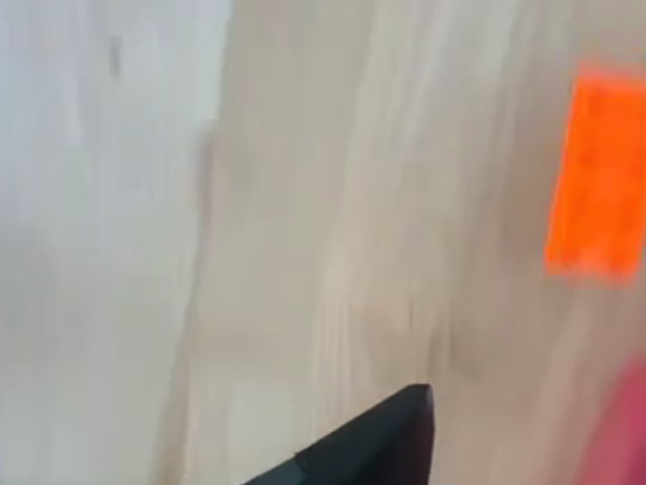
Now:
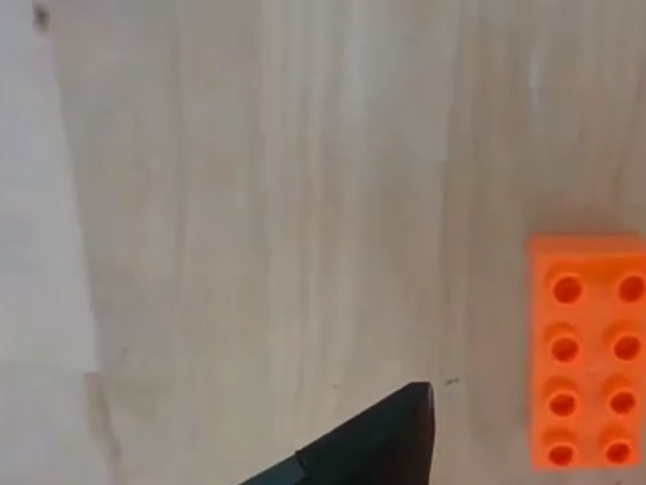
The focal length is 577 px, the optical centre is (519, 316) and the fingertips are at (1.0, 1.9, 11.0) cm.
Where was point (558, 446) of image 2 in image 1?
[570, 246]
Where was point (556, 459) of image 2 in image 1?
[567, 258]
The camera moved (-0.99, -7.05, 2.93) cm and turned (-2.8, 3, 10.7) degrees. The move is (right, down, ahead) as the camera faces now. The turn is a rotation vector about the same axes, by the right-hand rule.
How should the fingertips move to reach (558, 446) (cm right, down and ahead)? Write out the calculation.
Same point in image 1: (570, 246)
Lens distortion: small
With the camera's turn undone = (570, 246) rotated by (2.8, -3, -10.7) degrees = (524, 212)
Disparity in y = 212 - 446 = -234 px
Pixels from centre = 212 - 316 = -104 px
Depth = (focal length · move down - pixels from centre · move ahead) / disparity = (577 · (-7.05) - (-104) · 2.93) / (-234) = (-4067.85 - (-304.72)) / (-234) = -3763.13 / (-234) = 16.1 cm
Right of the camera = (x - centre x) · depth / focal length = (558 - 519) · 16.1 / 577 = 1.1 cm
Down from the camera = (y - centre y) · depth / focal length = (446 - 316) · 16.1 / 577 = 3.6 cm
Offset = (right, down, depth) - fingertips = (1.1, 3.6, 16.1) - (1.0, 1.9, 11.0) = (0.1, 1.7, 5.1) cm
Between the fingers? no
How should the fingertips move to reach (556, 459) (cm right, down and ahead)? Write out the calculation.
Same point in image 1: (567, 258)
Lens distortion: small
With the camera's turn undone = (567, 258) rotated by (2.8, -3, -10.7) degrees = (523, 225)
Disparity in y = 225 - 459 = -234 px
Pixels from centre = 225 - 316 = -91 px
Depth = (focal length · move down - pixels from centre · move ahead) / disparity = (577 · (-7.05) - (-91) · 2.93) / (-234) = (-4067.85 - (-266.63)) / (-234) = -3801.22 / (-234) = 16.2 cm
Right of the camera = (x - centre x) · depth / focal length = (556 - 519) · 16.2 / 577 = 1.0 cm
Down from the camera = (y - centre y) · depth / focal length = (459 - 316) · 16.2 / 577 = 4.0 cm
Offset = (right, down, depth) - fingertips = (1.0, 4.0, 16.2) - (1.0, 1.9, 11.0) = (0.0, 2.1, 5.2) cm
Between the fingers? no
